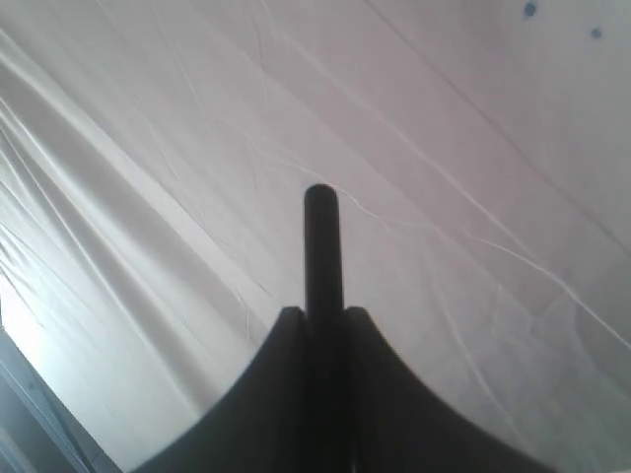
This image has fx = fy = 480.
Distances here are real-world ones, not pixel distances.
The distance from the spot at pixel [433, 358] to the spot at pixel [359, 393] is 44.9 centimetres.
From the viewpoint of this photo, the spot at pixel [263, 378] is 8.5 centimetres away.
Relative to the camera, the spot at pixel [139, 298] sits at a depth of 93.7 centimetres.
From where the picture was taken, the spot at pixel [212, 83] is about 51.9 centimetres away.
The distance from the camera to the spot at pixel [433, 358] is 50.1 centimetres.
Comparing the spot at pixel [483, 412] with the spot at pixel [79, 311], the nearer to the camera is the spot at pixel [483, 412].
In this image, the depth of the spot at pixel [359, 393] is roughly 8.2 centimetres.
